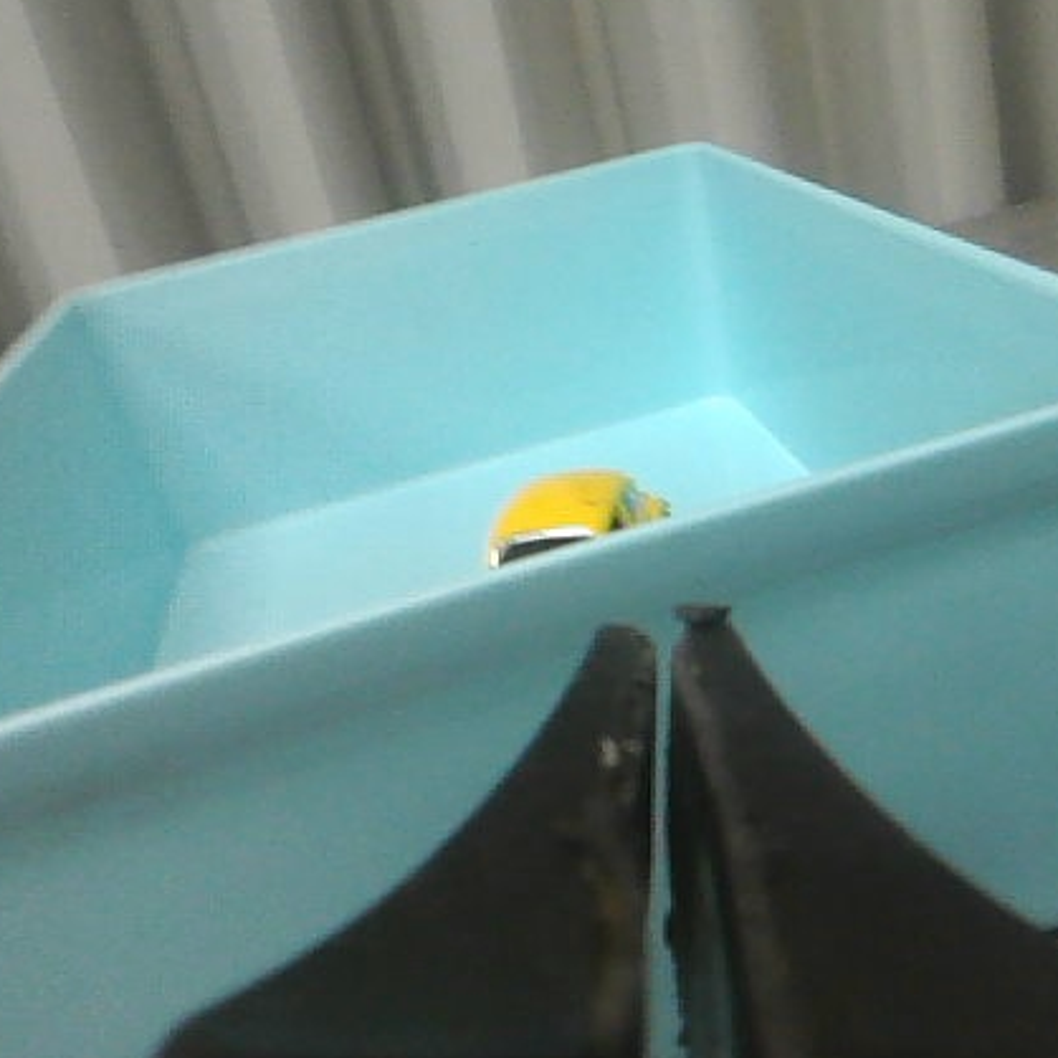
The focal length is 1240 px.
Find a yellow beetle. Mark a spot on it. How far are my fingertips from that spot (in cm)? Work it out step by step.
Where the fingertips would meet: at (648, 772), depth ≈ 11.6 cm
Yellow beetle: at (568, 507), depth ≈ 33.6 cm
Ahead = object depth - fingertip depth = 33.6 - 11.6 = 22.0 cm
Right of the fingertips ≈ -2.2 cm
Down from the fingertips ≈ -0.9 cm
Total distance = sqrt(ahead^2 + right^2 + down^2) = sqrt(22.0^2 + (-2.2)^2 + (-0.9)^2) = 22.1 cm
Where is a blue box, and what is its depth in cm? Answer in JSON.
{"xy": [203, 694], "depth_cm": 16.7}
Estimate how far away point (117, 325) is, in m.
0.436
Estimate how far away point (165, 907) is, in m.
0.178
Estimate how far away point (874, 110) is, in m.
0.674
